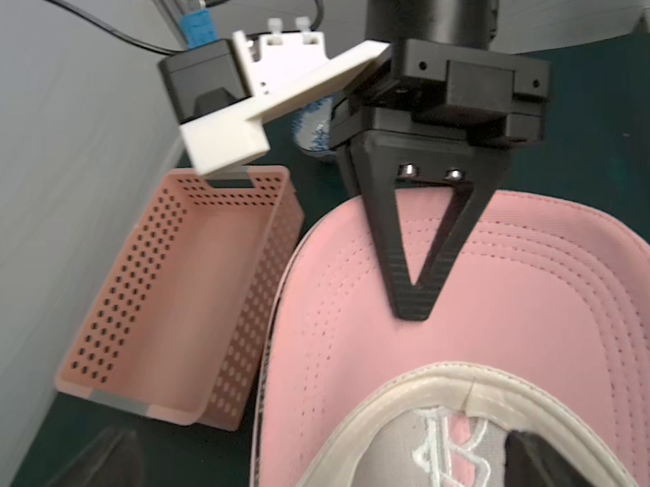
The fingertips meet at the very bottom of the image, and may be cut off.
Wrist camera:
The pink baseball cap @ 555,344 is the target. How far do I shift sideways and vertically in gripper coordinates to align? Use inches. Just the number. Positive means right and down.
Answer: 4, 2
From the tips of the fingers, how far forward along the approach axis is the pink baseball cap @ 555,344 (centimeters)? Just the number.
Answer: 8
